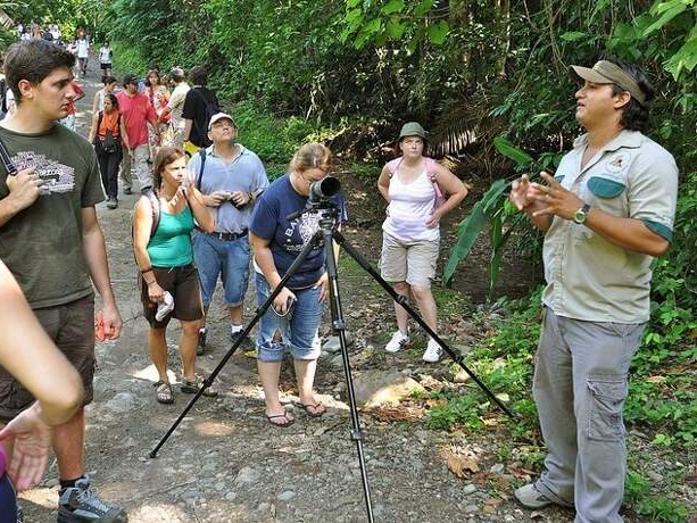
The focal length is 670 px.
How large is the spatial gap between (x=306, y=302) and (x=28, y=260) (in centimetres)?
179

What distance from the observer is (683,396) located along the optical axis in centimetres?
424

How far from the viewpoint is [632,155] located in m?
2.73

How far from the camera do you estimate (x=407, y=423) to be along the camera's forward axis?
4.23 m

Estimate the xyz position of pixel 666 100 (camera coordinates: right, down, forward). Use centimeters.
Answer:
(250, -127, 531)

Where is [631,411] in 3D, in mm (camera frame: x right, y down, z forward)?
(1733, 915, 4129)

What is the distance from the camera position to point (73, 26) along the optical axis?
33090 mm

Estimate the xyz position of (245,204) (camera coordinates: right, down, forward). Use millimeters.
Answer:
(-782, -434, 5092)

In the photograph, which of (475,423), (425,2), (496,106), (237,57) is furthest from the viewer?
(237,57)

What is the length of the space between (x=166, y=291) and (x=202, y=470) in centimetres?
117

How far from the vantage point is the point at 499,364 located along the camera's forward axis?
4.96 metres

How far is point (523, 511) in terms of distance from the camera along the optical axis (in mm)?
3354

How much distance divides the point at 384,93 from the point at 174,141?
3.80 m

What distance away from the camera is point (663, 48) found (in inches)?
168

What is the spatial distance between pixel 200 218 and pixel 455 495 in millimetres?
2380

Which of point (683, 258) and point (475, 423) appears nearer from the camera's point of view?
point (475, 423)

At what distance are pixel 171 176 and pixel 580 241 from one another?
8.44 ft

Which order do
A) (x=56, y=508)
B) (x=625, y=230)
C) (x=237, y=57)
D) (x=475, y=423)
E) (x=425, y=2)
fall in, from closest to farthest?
(x=625, y=230), (x=56, y=508), (x=475, y=423), (x=425, y=2), (x=237, y=57)

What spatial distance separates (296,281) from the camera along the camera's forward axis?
13.7 ft

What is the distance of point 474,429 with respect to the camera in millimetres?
4068

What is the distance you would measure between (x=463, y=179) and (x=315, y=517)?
7.13m

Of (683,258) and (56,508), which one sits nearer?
(56,508)

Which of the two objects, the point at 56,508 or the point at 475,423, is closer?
the point at 56,508
